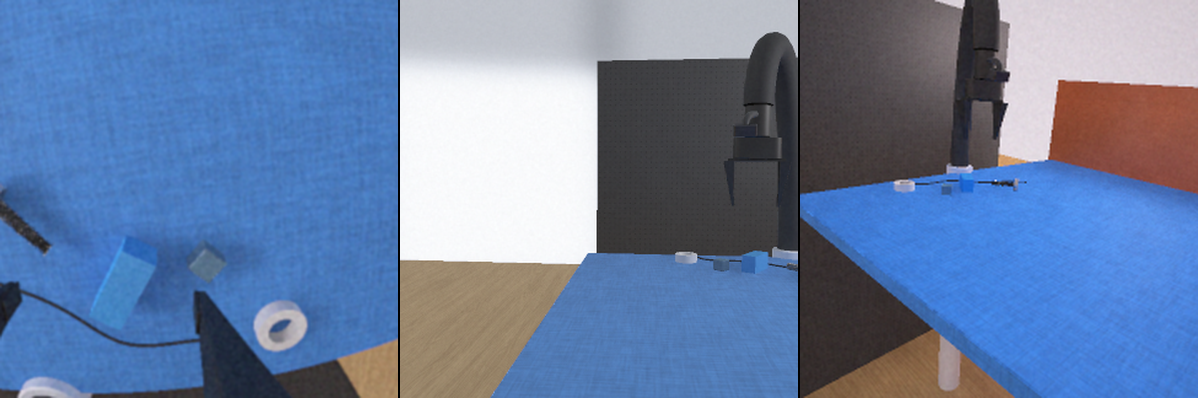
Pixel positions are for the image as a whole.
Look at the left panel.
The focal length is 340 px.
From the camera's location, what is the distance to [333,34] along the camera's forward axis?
282mm

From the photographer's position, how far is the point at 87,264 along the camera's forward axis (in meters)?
0.32

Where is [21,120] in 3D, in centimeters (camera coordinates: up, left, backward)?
(7.1, 16.0, -27.6)

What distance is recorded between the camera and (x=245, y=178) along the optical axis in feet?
1.02

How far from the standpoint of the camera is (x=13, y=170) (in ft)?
0.94

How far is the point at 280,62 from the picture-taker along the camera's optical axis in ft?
0.94

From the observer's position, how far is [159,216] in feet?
1.02

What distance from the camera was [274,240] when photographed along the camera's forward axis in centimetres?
32.9

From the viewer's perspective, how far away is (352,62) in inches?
11.43

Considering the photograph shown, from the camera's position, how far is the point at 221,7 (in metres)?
0.27

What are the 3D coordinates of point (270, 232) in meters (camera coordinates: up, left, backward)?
(-0.032, -0.070, -0.326)
